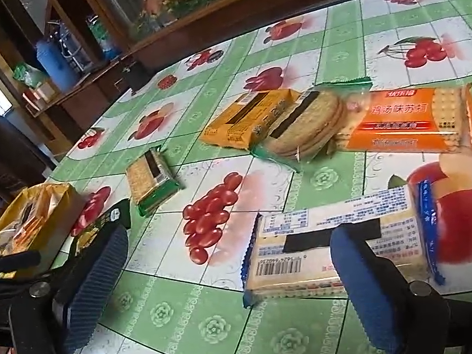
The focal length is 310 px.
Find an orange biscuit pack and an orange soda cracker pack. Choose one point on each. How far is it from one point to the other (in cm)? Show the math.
Orange biscuit pack: at (436, 120), depth ≈ 18.1 cm
Orange soda cracker pack: at (248, 118), depth ≈ 30.7 cm
Difference in the image plane ≈ 12.5 cm
Depth difference = 30.7 - 18.1 = 12.6 cm
Distance = √(difference in the image plane² + depth difference²) = √(12.5² + 12.6²) = 17.7 cm
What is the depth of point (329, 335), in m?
0.14
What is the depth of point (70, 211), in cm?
37.1
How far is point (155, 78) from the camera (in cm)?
69.8
